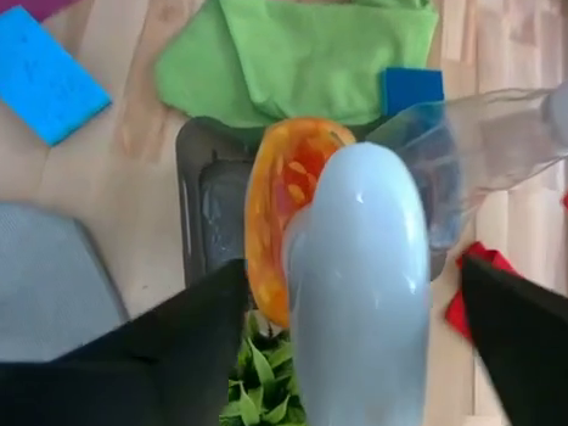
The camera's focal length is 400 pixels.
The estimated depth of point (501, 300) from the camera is 8.2 centimeters.
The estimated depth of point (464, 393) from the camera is 36.2 centimeters.
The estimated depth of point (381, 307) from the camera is 7.8 centimeters.
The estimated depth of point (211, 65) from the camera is 38.0 centimeters.
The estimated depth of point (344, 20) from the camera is 38.3 centimeters.
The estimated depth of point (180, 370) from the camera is 6.6 centimeters.
